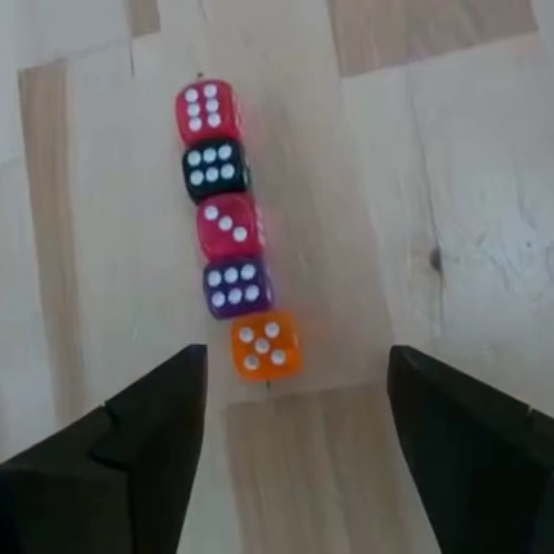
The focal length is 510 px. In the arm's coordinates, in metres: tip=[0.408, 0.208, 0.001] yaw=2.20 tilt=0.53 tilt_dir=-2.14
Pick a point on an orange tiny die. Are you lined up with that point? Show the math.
Orange tiny die: pixel (262, 331)
Where the gripper would land: (305, 365)
Offset right in the image ≈ -0.009 m
Offset up in the image ≈ 0.008 m
Image right, in the arm's axes = (cos(yaw), sin(yaw)) = (cos(2.20), sin(2.20)) = (-0.589, 0.808)
Image up, in the arm's axes = (-sin(yaw), cos(yaw)) = (-0.808, -0.589)
Move = offset right · image right + offset up · image up = -0.009 · (-0.589, 0.808) + 0.008 · (-0.808, -0.589) = (-0.001, -0.012) m
New position = tip + move = (0.408, 0.208) + (-0.001, -0.012) = (0.407, 0.196) m
Length of the move = √((-0.001)² + (-0.012)²) = 0.012 m
Lined up (within 0.02 m)? 0.012 < 0.02, so yes
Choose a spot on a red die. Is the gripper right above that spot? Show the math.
Red die: pixel (228, 216)
Where the gripper would land: (305, 365)
Offset right in the image ≈ -0.017 m
Offset up in the image ≈ 0.033 m
Image right, in the arm's axes = (cos(yaw), sin(yaw)) = (cos(2.20), sin(2.20)) = (-0.589, 0.808)
Image up, in the arm's axes = (-sin(yaw), cos(yaw)) = (-0.808, -0.589)
Move = offset right · image right + offset up · image up = -0.017 · (-0.589, 0.808) + 0.033 · (-0.808, -0.589) = (-0.017, -0.033) m
New position = tip + move = (0.408, 0.208) + (-0.017, -0.033) = (0.391, 0.175) m
Length of the move = √((-0.017)² + (-0.033)²) = 0.037 m
Lined up (within 0.02 m)? 0.037 ≥ 0.02, so no
